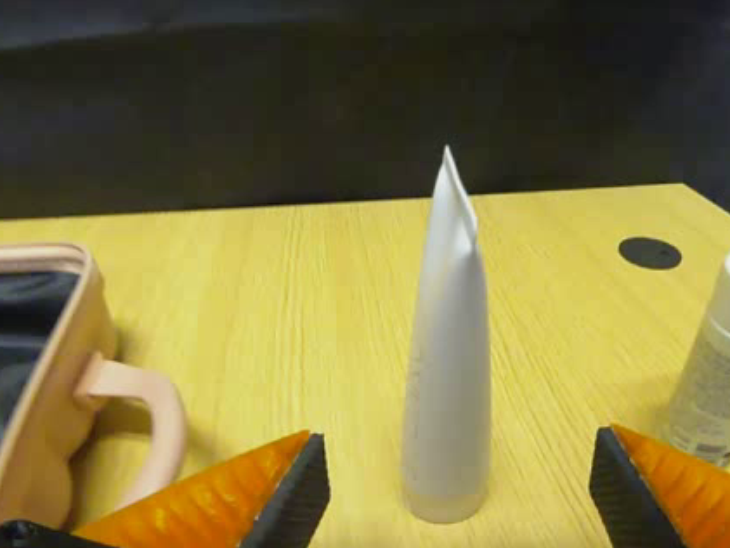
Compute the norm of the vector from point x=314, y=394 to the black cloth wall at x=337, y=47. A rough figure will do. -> About 0.29 m.
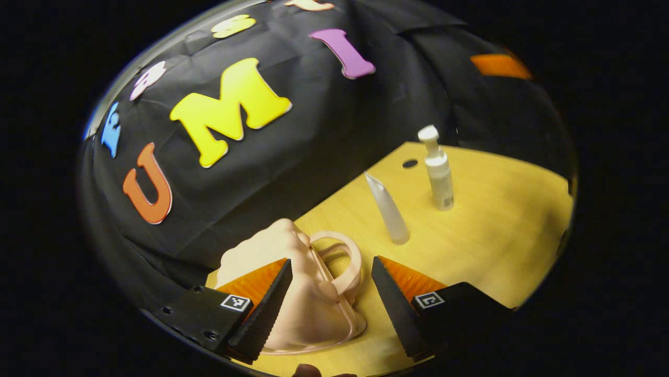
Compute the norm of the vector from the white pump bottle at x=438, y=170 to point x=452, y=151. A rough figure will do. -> About 0.27 m.
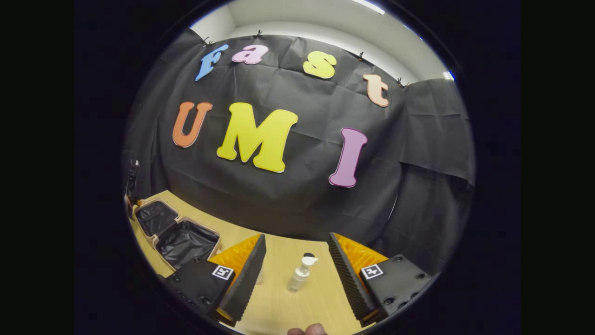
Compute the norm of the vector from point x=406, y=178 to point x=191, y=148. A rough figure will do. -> About 1.23 m.
